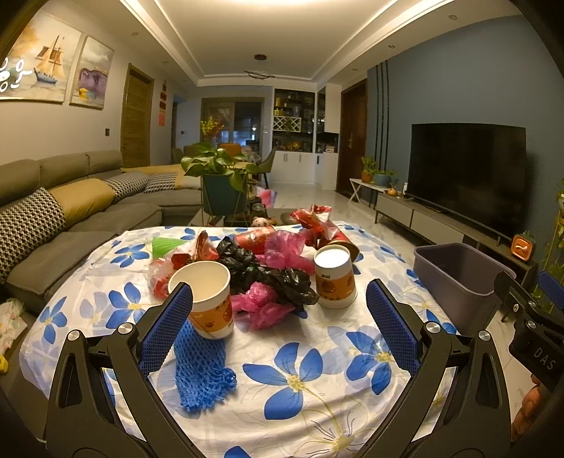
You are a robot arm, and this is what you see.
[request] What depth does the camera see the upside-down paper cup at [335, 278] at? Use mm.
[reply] 292mm.
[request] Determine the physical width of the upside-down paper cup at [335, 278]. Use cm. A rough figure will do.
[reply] 6cm.
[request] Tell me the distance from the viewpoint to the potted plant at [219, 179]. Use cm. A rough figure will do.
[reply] 72cm.
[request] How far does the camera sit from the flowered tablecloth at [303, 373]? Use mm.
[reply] 206mm.
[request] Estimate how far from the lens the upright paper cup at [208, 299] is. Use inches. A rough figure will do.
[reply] 8in.
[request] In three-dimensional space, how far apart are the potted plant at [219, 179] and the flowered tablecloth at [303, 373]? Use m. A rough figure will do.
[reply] 0.65m.
